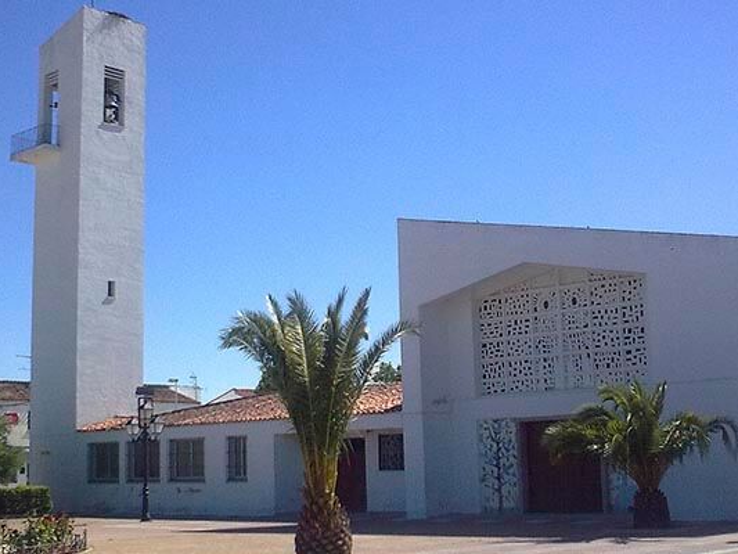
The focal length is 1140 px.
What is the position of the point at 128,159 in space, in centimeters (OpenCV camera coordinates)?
(-865, -420, 4083)

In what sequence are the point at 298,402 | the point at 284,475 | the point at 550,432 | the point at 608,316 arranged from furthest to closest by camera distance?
the point at 284,475, the point at 608,316, the point at 550,432, the point at 298,402

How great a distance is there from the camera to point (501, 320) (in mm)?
29603

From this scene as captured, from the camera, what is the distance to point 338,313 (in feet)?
58.2

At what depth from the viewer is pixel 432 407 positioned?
1180 inches

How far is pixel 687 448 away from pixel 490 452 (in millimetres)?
8112

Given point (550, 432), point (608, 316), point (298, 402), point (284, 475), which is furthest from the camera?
point (284, 475)

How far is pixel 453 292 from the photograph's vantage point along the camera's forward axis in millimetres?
29824

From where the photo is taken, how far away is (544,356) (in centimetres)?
2843

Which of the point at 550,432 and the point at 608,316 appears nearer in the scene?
the point at 550,432

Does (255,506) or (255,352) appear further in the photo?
(255,506)

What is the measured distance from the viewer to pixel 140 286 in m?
40.8

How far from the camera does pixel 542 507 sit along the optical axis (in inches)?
1145

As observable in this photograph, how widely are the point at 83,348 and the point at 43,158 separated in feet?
23.5

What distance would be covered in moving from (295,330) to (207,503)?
19534 mm

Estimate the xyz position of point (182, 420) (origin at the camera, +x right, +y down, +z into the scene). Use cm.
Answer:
(-618, 474, 3757)

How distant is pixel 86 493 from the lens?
3955 cm

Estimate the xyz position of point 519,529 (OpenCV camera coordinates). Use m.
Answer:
(3.20, 5.35, 24.07)

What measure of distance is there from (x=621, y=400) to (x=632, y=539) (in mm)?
3029

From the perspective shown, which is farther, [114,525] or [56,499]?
[56,499]

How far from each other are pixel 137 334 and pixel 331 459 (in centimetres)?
2430

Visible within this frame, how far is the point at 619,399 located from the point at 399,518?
9179mm

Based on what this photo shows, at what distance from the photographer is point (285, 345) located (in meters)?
17.5
